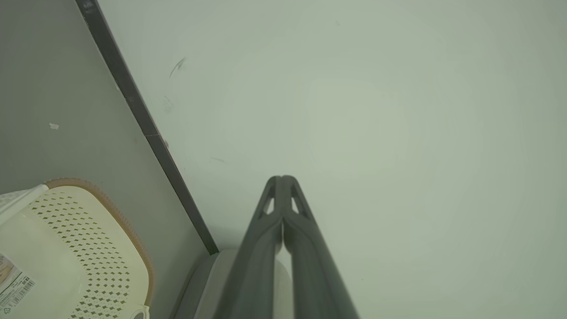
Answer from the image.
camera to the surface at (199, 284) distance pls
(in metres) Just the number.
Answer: 0.70
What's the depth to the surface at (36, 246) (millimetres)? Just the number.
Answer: 364
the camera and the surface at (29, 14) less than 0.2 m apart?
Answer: no
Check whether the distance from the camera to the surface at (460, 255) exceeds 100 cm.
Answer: no
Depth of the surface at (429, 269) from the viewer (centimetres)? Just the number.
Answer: 81
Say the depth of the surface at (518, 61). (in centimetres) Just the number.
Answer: 42
